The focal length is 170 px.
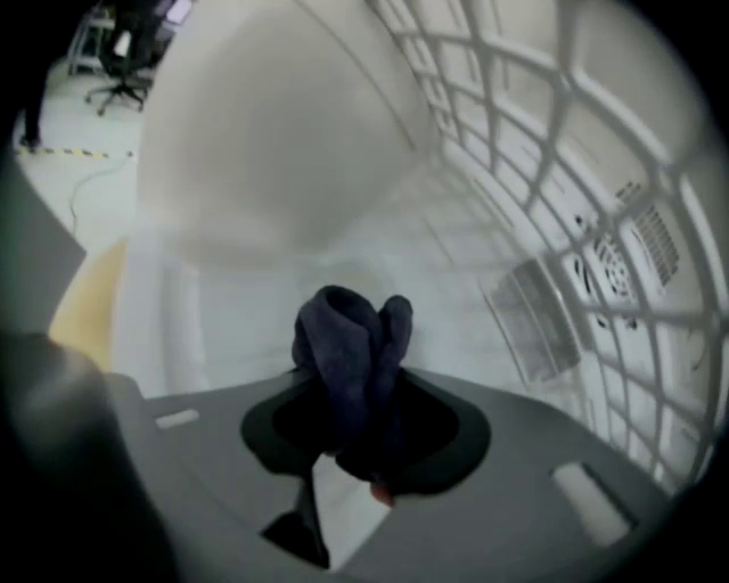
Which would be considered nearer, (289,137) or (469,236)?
(289,137)

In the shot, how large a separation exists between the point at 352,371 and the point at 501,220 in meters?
0.151

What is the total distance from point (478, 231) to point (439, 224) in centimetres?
3.3

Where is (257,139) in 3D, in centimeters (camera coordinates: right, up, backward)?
(-7.2, 9.7, -8.3)

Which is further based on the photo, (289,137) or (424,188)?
(424,188)

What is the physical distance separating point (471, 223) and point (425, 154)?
0.262 ft

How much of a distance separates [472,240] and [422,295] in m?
0.059

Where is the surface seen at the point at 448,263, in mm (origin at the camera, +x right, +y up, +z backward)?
(65, 16, -128)

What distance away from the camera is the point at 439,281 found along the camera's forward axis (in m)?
0.131

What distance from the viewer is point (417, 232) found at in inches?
5.60

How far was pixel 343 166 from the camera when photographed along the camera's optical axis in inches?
5.06

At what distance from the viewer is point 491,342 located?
105 mm

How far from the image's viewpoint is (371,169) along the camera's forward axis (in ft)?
0.450

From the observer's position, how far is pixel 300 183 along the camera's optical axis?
128 mm

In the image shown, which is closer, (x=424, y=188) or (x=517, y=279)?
(x=517, y=279)

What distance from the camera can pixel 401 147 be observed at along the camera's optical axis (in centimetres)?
12.5

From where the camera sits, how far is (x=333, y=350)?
0.084m

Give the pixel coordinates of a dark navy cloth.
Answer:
[342,343]
